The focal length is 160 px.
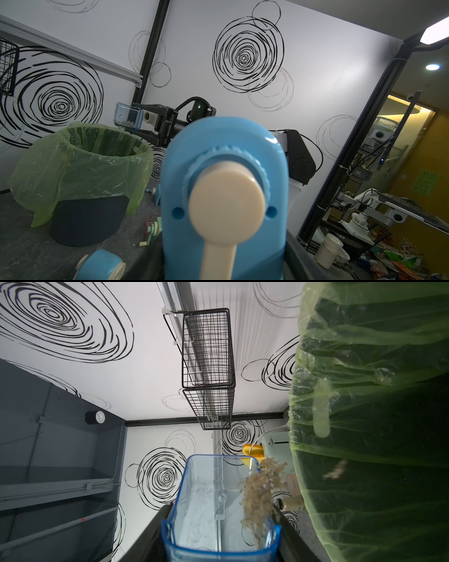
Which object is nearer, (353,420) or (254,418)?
(353,420)

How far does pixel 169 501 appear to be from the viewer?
85.5 cm

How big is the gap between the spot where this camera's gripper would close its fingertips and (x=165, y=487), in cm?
88.6

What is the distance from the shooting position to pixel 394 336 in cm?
12.6

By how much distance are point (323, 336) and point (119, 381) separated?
626mm

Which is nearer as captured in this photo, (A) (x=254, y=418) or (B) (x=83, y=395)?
(B) (x=83, y=395)

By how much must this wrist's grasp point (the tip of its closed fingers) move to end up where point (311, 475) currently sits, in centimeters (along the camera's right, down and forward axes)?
(9.1, 0.0, 6.2)

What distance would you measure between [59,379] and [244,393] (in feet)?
2.216

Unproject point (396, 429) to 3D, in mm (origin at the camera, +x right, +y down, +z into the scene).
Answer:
(182, 8, 162)

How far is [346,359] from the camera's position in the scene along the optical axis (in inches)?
5.85

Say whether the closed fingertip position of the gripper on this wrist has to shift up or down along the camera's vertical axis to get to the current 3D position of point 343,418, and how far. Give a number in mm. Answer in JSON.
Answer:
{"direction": "up", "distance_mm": 54}

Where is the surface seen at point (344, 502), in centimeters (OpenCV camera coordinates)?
(10.8, 6.6, 13.6)

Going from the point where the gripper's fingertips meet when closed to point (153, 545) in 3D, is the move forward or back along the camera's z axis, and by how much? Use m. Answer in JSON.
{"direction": "back", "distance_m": 0.030}

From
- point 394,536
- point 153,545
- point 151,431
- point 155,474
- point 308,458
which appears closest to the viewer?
point 153,545

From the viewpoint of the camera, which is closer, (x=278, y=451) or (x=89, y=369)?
(x=89, y=369)

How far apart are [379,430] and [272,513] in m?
0.164

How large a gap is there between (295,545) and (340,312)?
155 mm

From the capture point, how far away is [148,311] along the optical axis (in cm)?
32.6

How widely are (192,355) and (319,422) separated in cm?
33.9

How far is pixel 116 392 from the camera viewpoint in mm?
636

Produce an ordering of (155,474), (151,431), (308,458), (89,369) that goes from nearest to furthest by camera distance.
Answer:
(308,458), (89,369), (155,474), (151,431)

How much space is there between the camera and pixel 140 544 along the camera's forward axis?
0.064 meters

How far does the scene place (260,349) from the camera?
451 mm

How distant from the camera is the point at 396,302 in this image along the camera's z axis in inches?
4.37

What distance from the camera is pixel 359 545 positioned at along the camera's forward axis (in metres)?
0.106

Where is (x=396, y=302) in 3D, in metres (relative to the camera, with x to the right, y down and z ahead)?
(0.125, -0.079, 0.111)

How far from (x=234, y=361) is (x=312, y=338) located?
0.367 meters
